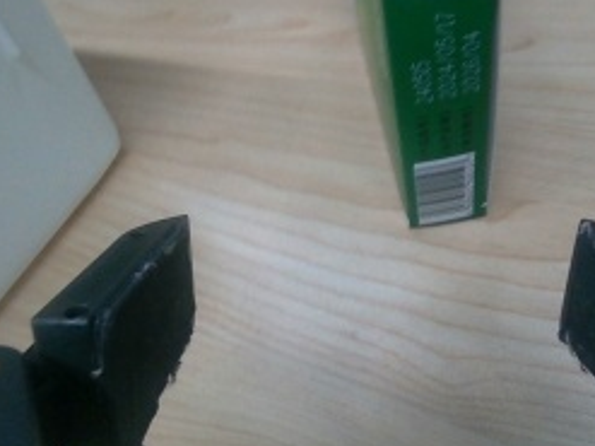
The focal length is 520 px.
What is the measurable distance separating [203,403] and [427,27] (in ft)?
0.408

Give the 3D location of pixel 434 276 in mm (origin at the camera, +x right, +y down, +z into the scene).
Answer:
(46, 18, 171)

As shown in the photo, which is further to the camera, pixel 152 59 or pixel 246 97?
pixel 152 59

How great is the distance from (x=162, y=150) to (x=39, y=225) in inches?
2.42

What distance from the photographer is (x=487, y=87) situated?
137 millimetres

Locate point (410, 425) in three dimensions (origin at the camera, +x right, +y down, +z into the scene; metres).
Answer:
(0.032, 0.057, 0.145)

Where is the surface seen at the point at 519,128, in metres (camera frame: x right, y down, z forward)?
(0.088, -0.037, 0.203)

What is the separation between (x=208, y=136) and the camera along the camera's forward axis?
24.0 cm

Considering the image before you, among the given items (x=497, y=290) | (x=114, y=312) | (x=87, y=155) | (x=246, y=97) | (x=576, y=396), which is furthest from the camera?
(x=246, y=97)

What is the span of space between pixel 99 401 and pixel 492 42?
11.6 centimetres

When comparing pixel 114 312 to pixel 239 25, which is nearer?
pixel 114 312

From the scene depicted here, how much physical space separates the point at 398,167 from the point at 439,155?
1.8 cm

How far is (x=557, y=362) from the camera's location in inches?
5.75

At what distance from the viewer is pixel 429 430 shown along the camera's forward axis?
0.143 meters

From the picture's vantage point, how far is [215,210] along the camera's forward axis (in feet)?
0.691

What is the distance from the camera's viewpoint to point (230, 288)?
18.6 cm

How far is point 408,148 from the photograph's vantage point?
15.4 cm

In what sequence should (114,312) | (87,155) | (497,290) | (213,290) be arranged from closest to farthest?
(114,312) < (497,290) < (213,290) < (87,155)

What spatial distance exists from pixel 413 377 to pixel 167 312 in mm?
90

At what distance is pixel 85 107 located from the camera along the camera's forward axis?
0.699 feet

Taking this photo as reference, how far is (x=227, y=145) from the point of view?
0.233 meters

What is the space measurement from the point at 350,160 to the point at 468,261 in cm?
6.6

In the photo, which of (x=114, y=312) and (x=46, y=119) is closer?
(x=114, y=312)
